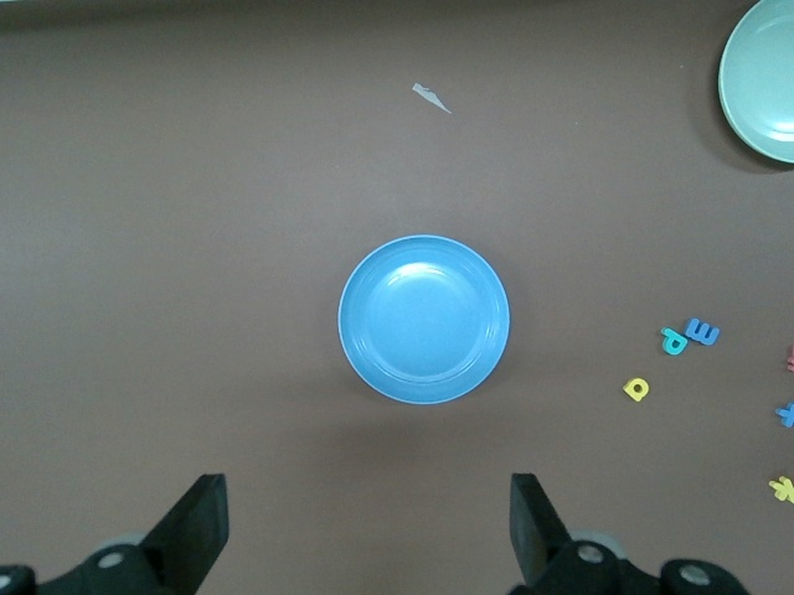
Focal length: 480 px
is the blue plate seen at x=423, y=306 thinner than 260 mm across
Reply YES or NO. YES
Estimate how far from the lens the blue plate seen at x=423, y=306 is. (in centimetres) 57.3 cm
